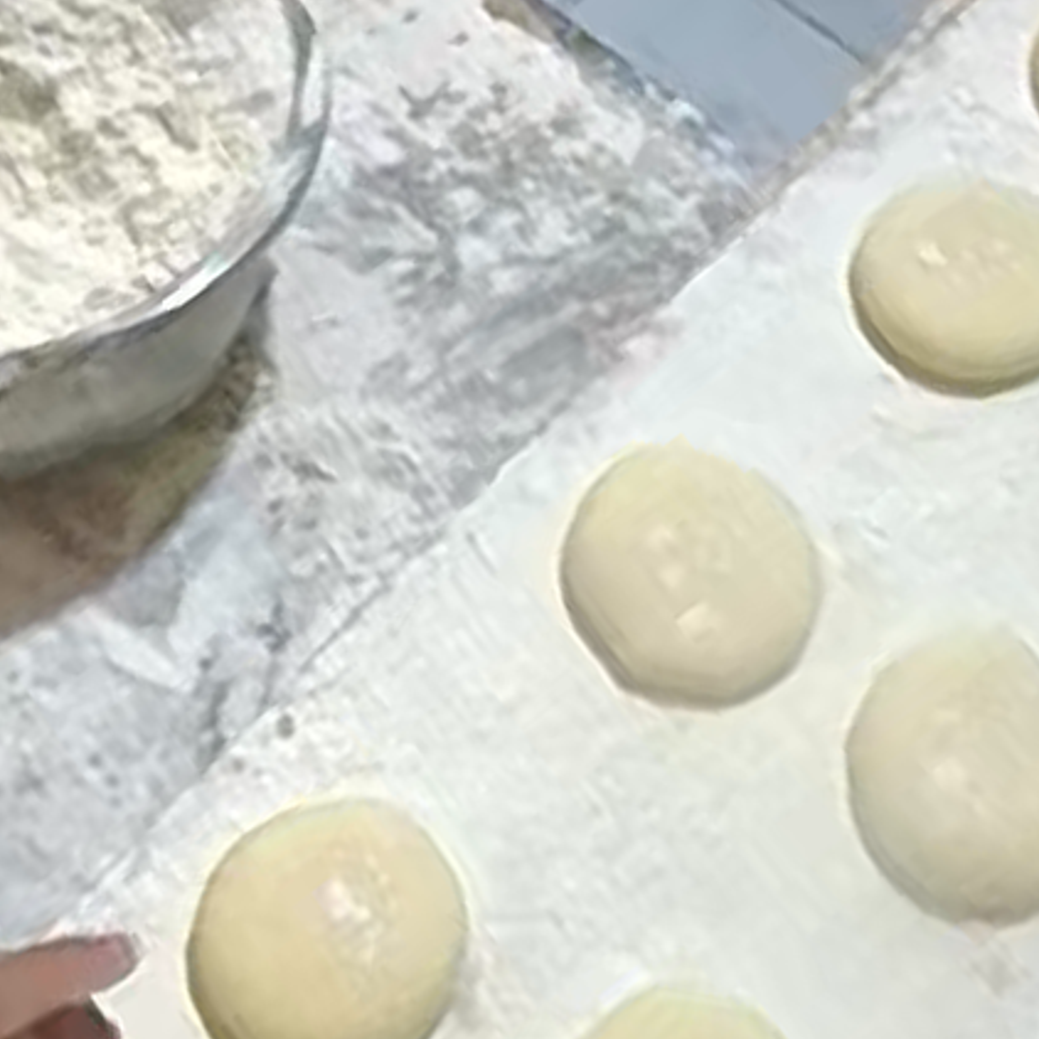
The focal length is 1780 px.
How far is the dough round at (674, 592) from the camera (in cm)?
47.4
